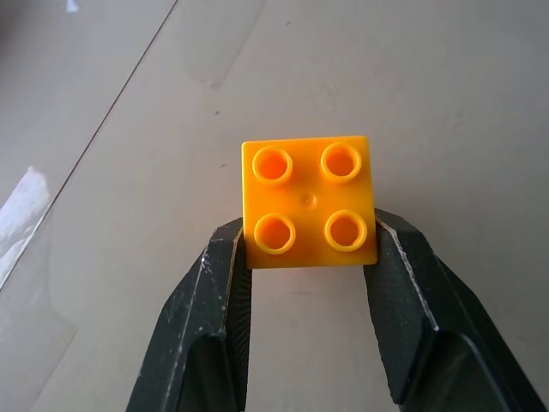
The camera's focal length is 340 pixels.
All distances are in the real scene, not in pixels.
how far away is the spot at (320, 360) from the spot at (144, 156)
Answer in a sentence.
The distance of the spot at (144, 156) from the spot at (320, 360) is about 11.2 cm.
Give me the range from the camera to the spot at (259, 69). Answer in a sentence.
From the viewpoint of this photo, the spot at (259, 69) is 14.9 cm away.
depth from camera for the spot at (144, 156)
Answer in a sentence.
Relative to the camera, the spot at (144, 156) sits at a depth of 14.7 cm.
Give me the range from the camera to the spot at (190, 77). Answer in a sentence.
Along the camera's viewing axis, the spot at (190, 77) is 15.3 cm out.
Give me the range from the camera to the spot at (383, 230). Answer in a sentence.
The estimated depth of the spot at (383, 230) from the camera is 8.2 cm.
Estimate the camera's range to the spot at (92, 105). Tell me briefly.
The spot at (92, 105) sits 15.8 cm from the camera.
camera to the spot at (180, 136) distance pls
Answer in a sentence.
The camera's distance to the spot at (180, 136) comes out to 14.7 cm.
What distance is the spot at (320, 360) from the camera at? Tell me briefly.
The camera depth at the spot at (320, 360) is 7.9 cm.
